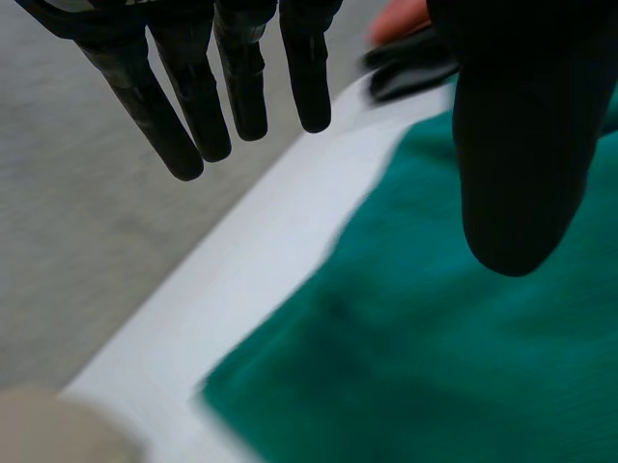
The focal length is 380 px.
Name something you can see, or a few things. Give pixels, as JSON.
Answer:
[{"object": "towel", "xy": [434, 358]}]

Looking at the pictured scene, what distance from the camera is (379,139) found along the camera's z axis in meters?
0.487

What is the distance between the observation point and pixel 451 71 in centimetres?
48.3

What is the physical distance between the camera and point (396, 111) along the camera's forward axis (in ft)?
1.722

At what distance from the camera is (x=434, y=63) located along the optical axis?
483 mm

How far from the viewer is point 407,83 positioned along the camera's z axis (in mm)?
513
